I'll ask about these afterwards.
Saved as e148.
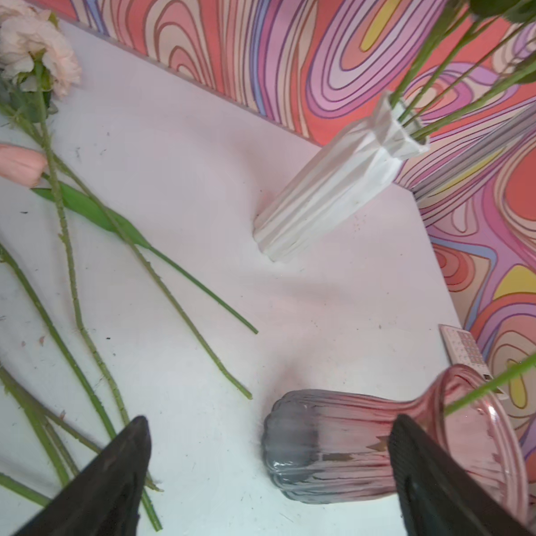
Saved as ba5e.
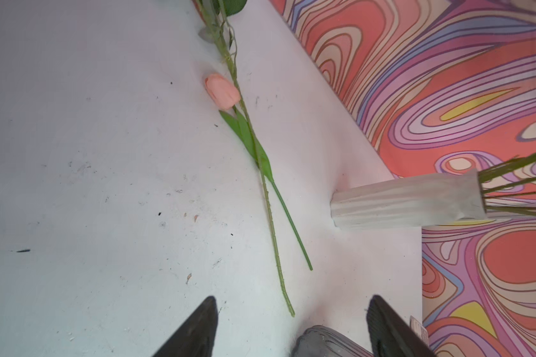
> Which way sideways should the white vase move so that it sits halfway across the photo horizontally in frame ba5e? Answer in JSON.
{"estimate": "left"}
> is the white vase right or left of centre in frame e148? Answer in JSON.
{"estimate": "right"}
